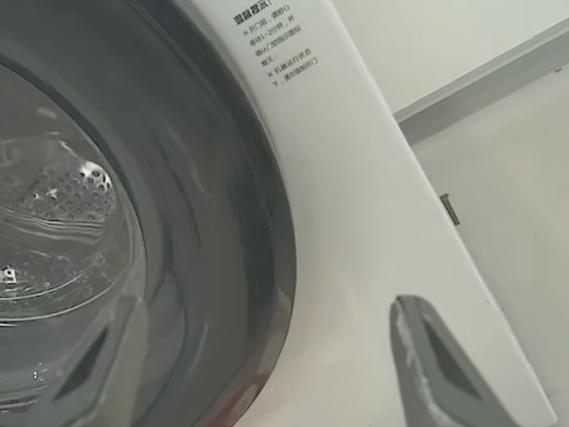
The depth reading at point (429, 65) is 103 cm.
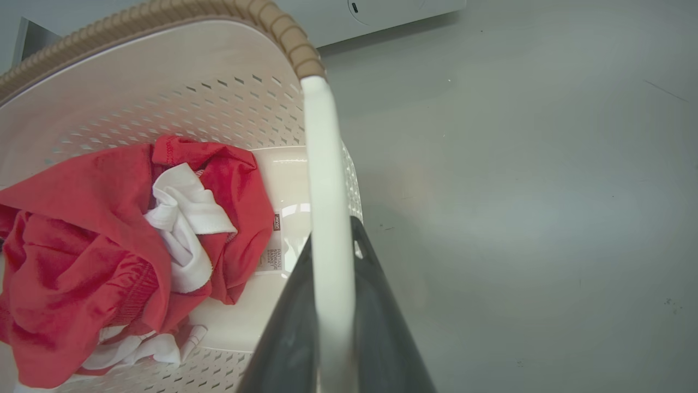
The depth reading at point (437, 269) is 26 cm.
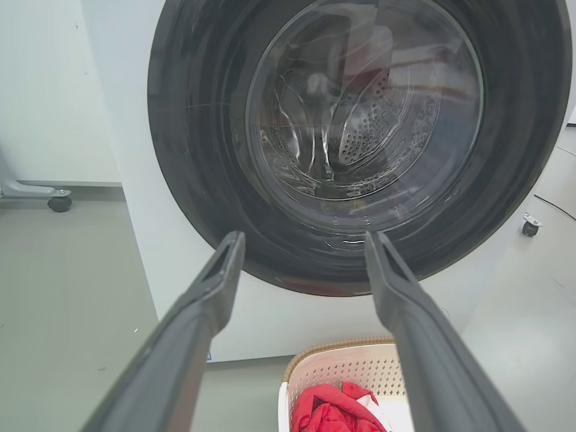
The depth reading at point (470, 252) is 46 cm.
